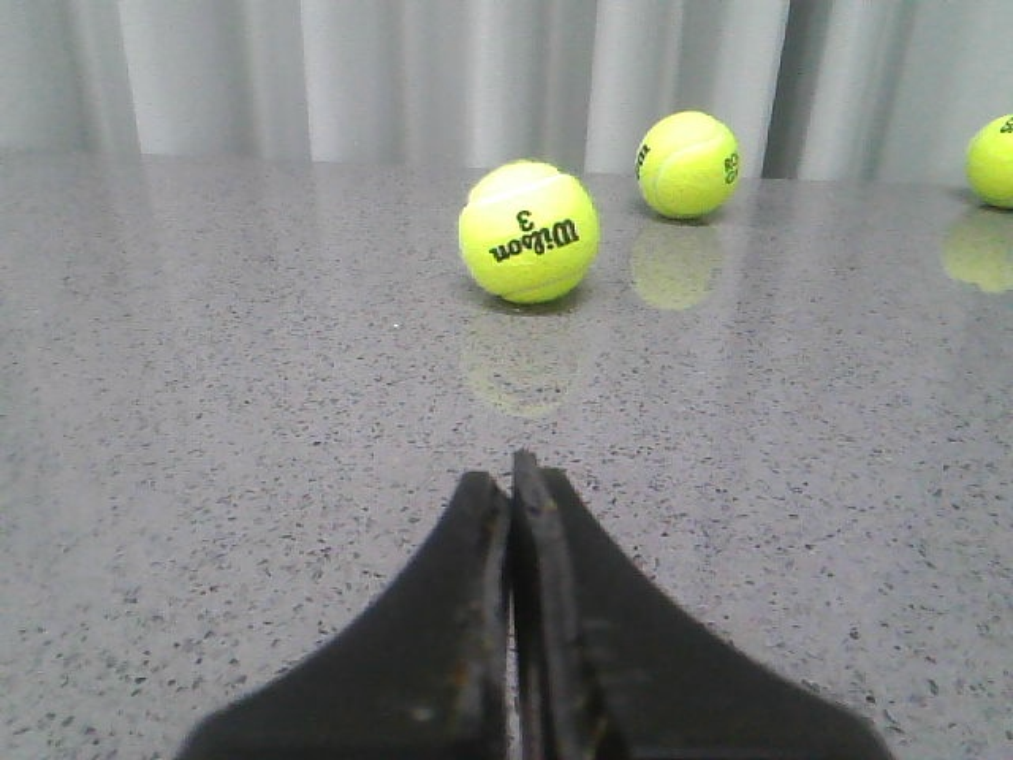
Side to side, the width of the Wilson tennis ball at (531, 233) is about 0.065 meters.
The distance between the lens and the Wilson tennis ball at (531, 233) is 0.346 meters.
